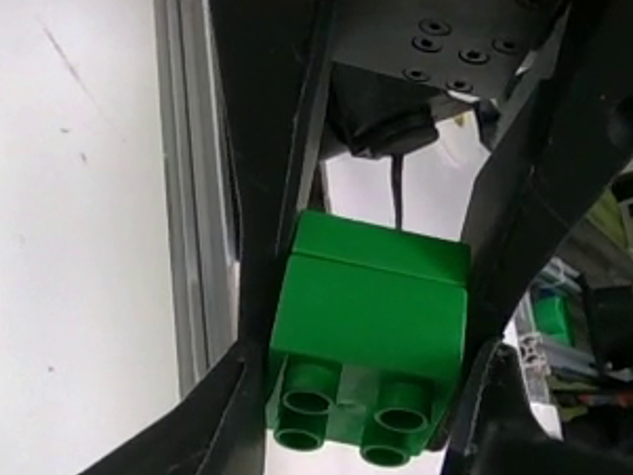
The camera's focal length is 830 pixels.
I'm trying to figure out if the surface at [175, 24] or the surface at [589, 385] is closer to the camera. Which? surface at [175, 24]
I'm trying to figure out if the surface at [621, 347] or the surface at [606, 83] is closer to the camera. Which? surface at [606, 83]
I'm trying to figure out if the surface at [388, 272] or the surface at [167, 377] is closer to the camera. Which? surface at [388, 272]
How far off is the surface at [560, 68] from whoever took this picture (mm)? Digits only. 126
